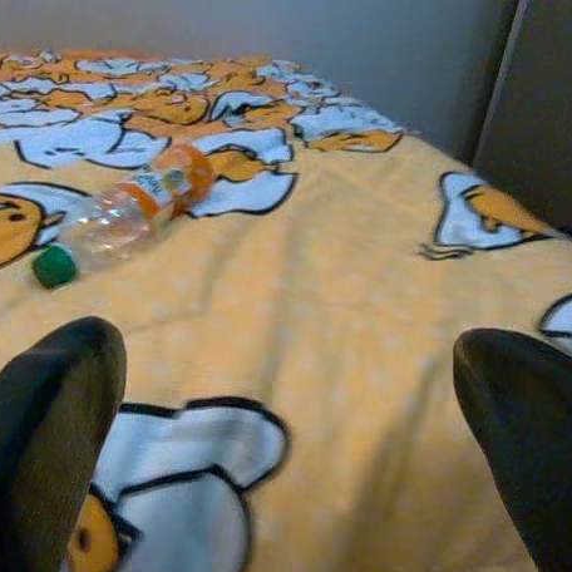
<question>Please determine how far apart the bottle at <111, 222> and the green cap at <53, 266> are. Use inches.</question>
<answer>Around 2.5 in, point to point.</answer>
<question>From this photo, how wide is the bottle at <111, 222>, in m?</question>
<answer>Maybe 0.051 m.</answer>
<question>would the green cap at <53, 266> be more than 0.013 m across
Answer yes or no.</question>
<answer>yes</answer>
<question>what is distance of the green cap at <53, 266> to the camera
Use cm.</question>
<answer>35.5 cm or so.</answer>
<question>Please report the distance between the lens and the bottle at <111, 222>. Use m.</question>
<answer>It's about 0.399 m away.</answer>
